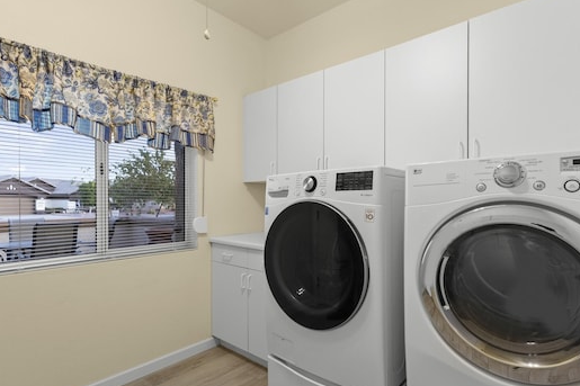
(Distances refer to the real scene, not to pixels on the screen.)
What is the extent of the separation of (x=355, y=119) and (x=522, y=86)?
86cm

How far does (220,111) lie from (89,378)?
1.99m

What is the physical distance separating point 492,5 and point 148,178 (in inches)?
92.9

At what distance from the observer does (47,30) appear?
5.96ft

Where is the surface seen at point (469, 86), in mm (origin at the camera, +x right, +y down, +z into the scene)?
(879, -520, 1544)

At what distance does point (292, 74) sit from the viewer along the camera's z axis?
2.83 metres

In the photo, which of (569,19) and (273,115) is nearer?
(569,19)

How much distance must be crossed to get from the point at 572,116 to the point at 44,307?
106 inches

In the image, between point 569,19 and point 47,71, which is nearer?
point 569,19

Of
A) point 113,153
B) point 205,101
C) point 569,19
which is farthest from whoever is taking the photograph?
point 205,101

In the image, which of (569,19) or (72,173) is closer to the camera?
(569,19)

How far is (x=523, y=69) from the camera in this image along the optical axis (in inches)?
54.6

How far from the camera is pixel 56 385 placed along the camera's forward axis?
1749 mm

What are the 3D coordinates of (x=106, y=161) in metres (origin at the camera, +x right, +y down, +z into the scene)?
(-1.13, -0.19, 2.05)

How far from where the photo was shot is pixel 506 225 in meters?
0.92

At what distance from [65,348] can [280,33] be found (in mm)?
2827

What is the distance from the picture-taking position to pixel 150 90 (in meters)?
2.17

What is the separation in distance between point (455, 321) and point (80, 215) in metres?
2.04

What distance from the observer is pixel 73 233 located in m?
1.91

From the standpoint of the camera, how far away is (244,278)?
2164 mm

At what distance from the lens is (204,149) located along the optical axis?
8.06 feet

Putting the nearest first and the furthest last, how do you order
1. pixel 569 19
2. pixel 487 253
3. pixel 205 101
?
pixel 487 253 → pixel 569 19 → pixel 205 101

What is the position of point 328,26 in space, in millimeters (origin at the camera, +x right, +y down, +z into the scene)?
(311, -1311, 2580)
